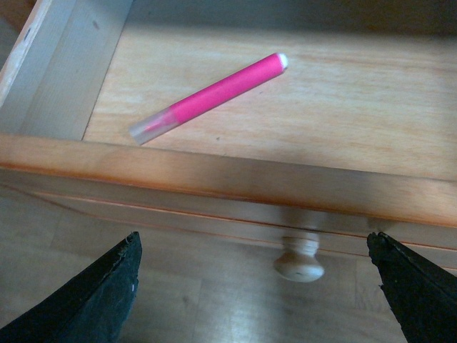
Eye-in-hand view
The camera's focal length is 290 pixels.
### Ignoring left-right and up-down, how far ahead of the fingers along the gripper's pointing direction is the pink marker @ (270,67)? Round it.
Around 0.15 metres to go.

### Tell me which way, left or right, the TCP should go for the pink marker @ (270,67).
Pretty sure it's right.

